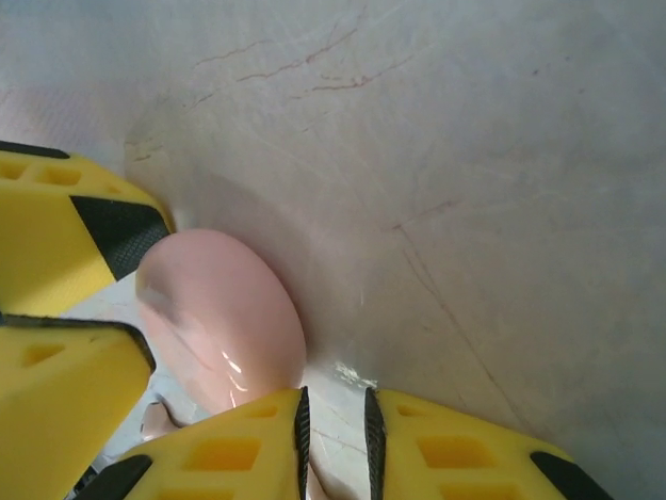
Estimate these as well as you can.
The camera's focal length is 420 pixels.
Prompt: What is the true 3D distance from the spot at pixel (342, 328) to the spot at pixel (204, 214), in centimetres? Number only.
Response: 4.7

Prompt: Which of the spot at pixel (204, 214) or the spot at pixel (205, 65) is the shorter distance from the camera?
Response: spot at pixel (205, 65)

Prompt: Tell me the distance from the viewpoint to the spot at pixel (342, 328). Answer in centimetres. Number only.
Response: 8.9

Prompt: am i right that the spot at pixel (166, 412) is further from camera than the spot at pixel (149, 156)
Yes or no?
Response: yes

Prompt: How far apart are the spot at pixel (205, 65) and the spot at pixel (585, 416) in real space, point to point, in centimetres? Number only.
Response: 9.2

Prompt: what is distance of the spot at pixel (585, 416) to the camera
Answer in centimetres. Number only.
Response: 6.2

Prompt: Estimate depth: the spot at pixel (411, 403). Answer in centimetres. Number only.
Response: 8.0

